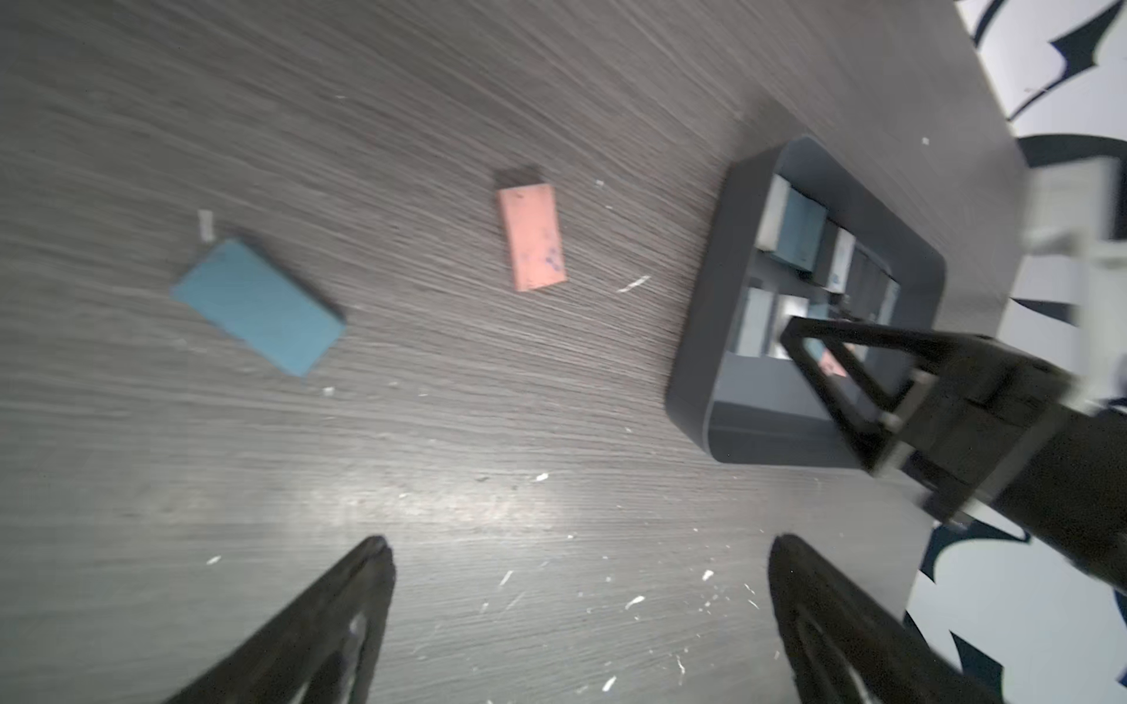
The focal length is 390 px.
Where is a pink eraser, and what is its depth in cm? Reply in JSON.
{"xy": [530, 237], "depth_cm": 18.5}
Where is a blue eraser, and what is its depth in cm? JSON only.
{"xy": [259, 305], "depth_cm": 13.9}
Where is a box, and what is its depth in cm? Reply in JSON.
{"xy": [714, 293], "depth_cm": 23.8}
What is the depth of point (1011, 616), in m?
0.57
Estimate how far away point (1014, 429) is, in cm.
13.8
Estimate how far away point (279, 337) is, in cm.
14.4
